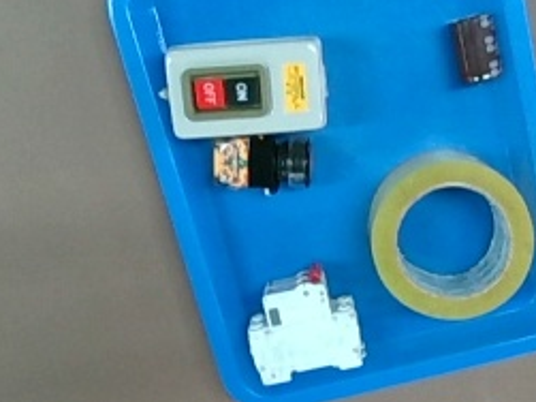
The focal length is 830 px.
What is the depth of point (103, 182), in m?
0.592
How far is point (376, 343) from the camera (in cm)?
62.1
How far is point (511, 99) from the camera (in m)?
0.566
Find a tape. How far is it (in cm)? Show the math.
Position in the image: (451, 240)
Edge pixels: (390, 178), (509, 297)
Size in pixels = √((509 - 390)² + (297 - 178)²) = 168 px
Real size ≈ 11.7 cm
Depth = focal length · real size / size in pixels = 830 · 11.7 / 168 = 57.8 cm
